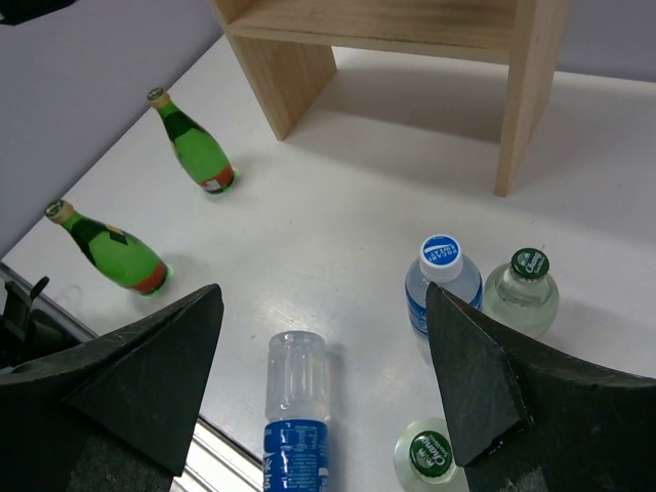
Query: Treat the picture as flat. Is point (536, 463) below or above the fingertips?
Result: Below
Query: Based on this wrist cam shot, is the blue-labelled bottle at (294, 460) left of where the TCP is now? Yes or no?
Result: Yes
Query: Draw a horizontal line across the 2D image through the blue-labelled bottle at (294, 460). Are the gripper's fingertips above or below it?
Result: Above
